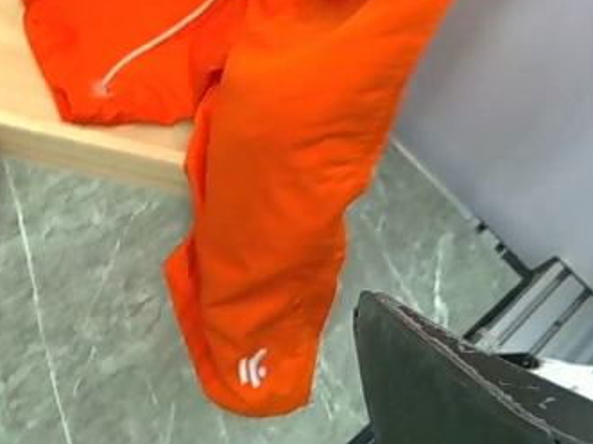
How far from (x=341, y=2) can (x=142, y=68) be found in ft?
1.181

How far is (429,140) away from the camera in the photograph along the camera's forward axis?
0.856 metres

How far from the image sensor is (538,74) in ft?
2.384

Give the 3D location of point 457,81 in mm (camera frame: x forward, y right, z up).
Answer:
(790, 170, 152)

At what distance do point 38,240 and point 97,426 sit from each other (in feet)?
0.567

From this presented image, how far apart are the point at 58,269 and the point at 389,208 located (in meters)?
0.359

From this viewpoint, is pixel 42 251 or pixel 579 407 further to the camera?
pixel 42 251

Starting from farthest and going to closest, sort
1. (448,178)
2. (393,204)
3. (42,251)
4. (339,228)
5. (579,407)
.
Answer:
(448,178)
(393,204)
(42,251)
(339,228)
(579,407)

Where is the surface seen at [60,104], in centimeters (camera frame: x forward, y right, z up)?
(65.6, -22.9, 11.4)

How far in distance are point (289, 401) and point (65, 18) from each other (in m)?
0.433

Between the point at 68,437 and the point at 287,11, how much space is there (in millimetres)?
357

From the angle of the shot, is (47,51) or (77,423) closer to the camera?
(77,423)

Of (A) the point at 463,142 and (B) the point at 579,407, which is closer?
(B) the point at 579,407

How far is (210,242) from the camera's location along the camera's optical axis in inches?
20.82

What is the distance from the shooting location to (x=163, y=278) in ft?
2.059

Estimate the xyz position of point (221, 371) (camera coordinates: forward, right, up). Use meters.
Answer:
(0.569, -0.062, -0.122)

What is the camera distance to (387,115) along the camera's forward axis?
1.333 ft

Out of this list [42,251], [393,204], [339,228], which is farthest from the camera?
[393,204]

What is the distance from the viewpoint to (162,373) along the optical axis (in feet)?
1.913

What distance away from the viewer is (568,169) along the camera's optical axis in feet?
2.480

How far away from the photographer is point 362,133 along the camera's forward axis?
0.409 m

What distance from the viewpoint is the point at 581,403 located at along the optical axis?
94 millimetres

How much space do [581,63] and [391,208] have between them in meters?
0.224
